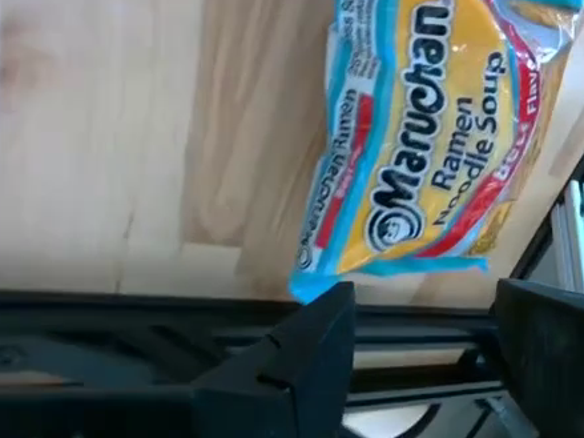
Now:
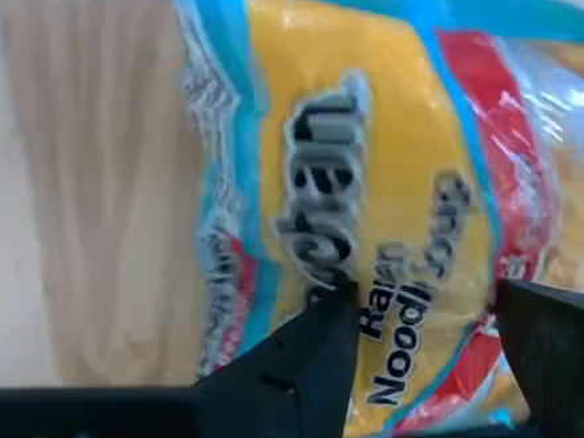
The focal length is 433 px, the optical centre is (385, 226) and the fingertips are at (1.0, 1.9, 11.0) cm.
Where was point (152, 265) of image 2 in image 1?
[257, 142]
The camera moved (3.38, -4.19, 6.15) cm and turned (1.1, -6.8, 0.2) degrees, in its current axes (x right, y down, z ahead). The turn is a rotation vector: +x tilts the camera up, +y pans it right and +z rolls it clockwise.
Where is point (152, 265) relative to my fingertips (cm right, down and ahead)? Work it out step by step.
Same point in image 1: (257, 142)
Lens distortion: small
With the camera's turn undone = (257, 142) rotated by (-1.1, 6.8, -0.2) degrees = (311, 153)
Shift in x = 311 − 152 = 159 px
Pixels from centre = 311 − 385 = -74 px
Depth = (focal length × move right − pixels from centre × move ahead) / shift = (433 × 3.38 − (-74) × 6.15) / 159 = (1463.54 − (-455.1)) / 159 = 1918.64 / 159 = 12.1 cm
Right of the camera = (x − centre x) × depth / focal length = (152 − 385) × 12.1 / 433 = -6.5 cm
Down from the camera = (y − centre y) × depth / focal length = (265 − 226) × 12.1 / 433 = 1.1 cm
From the fingertips = (right, down, depth) − fingertips = (-6.5, 1.1, 12.1) − (1.0, 1.9, 11.0) = (-7.5, -0.8, 1.1) cm
Would closing now pinch that exact spot? no
